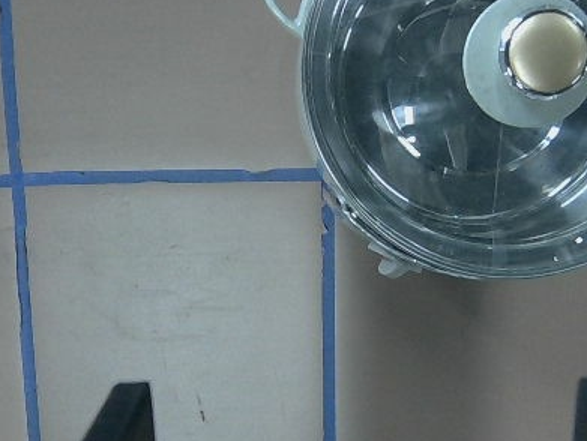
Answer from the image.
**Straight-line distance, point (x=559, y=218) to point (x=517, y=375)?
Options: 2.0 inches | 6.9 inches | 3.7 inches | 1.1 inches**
6.9 inches

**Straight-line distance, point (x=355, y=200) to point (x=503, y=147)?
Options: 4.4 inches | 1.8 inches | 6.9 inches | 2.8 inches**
4.4 inches

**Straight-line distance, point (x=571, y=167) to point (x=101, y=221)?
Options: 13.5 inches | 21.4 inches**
13.5 inches

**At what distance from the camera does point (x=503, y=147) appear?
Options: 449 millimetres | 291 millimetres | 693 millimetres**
449 millimetres

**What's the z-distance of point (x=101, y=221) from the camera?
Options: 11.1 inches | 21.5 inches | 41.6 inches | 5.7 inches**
21.5 inches

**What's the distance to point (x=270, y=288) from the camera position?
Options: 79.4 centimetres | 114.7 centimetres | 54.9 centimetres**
54.9 centimetres

